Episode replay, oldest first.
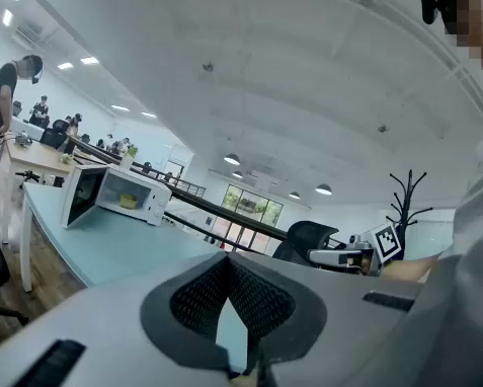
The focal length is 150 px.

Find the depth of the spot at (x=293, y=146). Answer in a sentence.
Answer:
The spot at (x=293, y=146) sits about 4.60 m away.
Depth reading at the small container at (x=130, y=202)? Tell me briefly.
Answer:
Depth: 0.82 m.
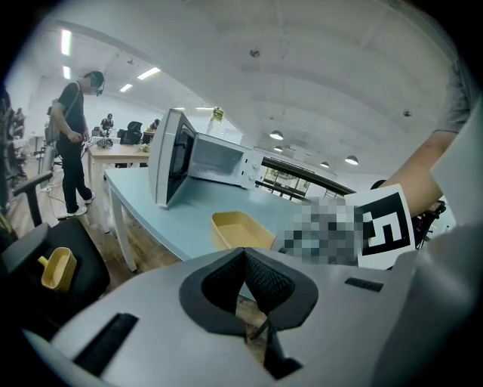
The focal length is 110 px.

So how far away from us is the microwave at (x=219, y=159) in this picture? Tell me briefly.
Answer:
Maybe 0.67 m.
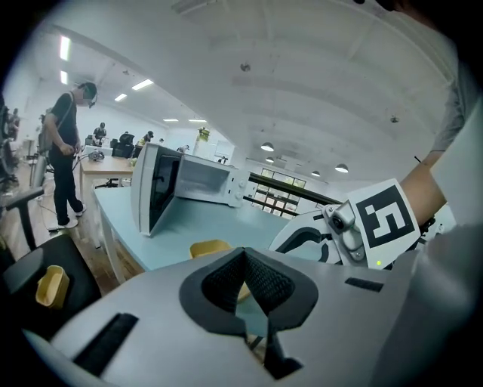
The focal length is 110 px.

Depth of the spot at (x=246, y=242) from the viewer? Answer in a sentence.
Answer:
That's 0.41 m.
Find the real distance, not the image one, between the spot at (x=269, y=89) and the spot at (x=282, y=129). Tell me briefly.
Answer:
Just about 1.79 m.
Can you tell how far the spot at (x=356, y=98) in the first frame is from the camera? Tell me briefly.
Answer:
Around 2.21 m.
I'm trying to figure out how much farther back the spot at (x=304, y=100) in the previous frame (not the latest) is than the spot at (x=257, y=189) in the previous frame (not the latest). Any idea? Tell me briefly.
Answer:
1.88 m.
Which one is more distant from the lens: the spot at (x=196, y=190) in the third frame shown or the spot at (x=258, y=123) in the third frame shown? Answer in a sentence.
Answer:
The spot at (x=258, y=123) in the third frame shown is farther.
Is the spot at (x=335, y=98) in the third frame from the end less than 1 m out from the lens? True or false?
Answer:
False
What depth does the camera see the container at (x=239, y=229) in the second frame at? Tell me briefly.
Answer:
Estimated at 0.30 m.
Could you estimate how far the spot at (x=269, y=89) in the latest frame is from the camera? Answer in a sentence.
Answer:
Its depth is about 2.52 m.
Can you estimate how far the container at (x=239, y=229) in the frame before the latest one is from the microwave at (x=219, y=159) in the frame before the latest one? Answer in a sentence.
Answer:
It's about 0.50 m.
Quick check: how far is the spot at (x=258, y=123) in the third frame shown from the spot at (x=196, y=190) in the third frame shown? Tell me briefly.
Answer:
4.47 m
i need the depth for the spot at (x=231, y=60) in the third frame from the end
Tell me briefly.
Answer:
About 2.32 m from the camera.
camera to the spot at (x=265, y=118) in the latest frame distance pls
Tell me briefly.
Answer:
3.80 m, roughly.
